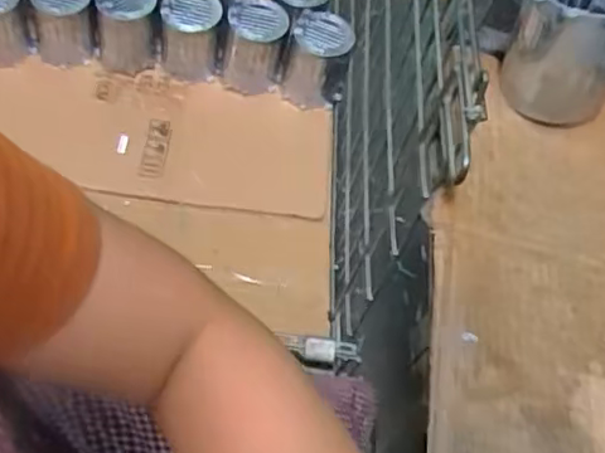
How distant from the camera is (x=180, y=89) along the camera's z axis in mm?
1074

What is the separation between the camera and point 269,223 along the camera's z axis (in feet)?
3.26

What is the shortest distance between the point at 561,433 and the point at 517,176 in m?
0.20

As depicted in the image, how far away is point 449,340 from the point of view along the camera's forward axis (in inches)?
20.12

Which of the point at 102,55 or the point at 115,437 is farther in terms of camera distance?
the point at 102,55

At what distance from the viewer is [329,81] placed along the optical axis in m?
1.06

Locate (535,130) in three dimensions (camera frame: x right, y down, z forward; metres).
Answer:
(0.192, -0.081, 0.627)

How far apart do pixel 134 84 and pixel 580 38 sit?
2.238ft

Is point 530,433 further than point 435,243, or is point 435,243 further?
point 435,243

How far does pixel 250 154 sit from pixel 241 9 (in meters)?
0.21

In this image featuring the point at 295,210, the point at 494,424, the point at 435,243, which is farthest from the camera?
the point at 295,210

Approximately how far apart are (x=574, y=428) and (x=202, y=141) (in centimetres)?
68.3

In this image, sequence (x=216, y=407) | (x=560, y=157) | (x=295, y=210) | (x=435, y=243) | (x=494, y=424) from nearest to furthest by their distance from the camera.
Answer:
1. (x=216, y=407)
2. (x=494, y=424)
3. (x=435, y=243)
4. (x=560, y=157)
5. (x=295, y=210)

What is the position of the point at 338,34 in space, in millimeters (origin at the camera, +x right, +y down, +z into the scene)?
(50, -276, 1038)

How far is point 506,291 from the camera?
540 mm

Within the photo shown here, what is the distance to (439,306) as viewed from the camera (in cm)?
51.9

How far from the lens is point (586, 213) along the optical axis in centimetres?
58.6

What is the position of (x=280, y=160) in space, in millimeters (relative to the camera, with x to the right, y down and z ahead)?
(-33, -97, 1049)

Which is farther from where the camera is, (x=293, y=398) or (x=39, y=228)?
(x=293, y=398)

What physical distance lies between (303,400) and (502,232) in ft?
0.88

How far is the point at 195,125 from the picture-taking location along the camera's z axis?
1.05m

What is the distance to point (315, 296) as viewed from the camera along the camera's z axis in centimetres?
97.5

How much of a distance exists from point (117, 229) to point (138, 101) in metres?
0.74
